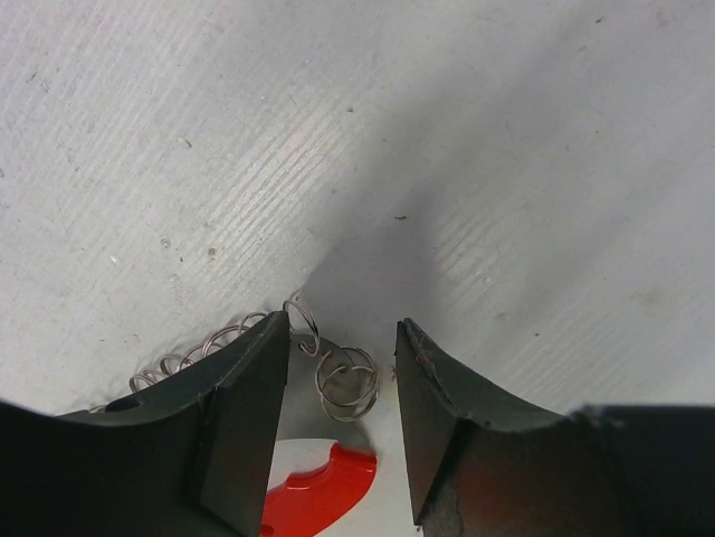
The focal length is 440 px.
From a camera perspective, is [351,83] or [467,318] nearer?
[351,83]

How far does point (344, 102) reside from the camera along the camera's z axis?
0.481 feet

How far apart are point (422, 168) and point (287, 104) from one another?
0.05 m

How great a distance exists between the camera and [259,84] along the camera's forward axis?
14.6cm

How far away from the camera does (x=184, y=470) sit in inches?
2.52

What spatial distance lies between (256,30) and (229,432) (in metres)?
0.12

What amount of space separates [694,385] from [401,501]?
0.417 ft

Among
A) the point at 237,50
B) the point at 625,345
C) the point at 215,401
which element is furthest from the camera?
the point at 625,345

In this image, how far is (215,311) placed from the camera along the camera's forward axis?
171 millimetres

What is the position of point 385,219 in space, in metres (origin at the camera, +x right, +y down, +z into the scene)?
(0.011, -0.019, 0.157)

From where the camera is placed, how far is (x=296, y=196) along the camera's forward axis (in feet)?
0.51

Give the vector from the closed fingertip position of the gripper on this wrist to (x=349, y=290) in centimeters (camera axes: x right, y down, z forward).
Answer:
(0.3, -1.1, 1.6)

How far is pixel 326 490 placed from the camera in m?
0.19

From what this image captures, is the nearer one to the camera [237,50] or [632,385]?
[237,50]

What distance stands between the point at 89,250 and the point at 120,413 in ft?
0.41

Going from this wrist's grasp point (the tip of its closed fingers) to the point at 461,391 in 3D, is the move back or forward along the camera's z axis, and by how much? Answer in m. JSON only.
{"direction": "back", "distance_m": 0.066}

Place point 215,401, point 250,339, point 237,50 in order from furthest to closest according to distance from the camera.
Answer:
1. point 237,50
2. point 250,339
3. point 215,401

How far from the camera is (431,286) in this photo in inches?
6.43

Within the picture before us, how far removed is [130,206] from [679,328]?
0.687 feet

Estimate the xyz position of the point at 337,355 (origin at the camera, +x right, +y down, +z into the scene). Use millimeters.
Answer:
(-7, 32, 173)

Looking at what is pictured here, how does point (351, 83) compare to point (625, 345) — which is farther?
point (625, 345)

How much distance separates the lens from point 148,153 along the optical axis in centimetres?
15.5

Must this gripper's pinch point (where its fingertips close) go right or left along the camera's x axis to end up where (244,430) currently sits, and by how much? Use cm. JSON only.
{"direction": "left", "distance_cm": 1.9}

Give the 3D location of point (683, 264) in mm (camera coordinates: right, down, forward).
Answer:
(117, -3, 156)

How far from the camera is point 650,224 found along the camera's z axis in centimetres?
15.2

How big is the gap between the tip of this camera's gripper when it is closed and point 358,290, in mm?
20

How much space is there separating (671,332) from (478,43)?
127mm
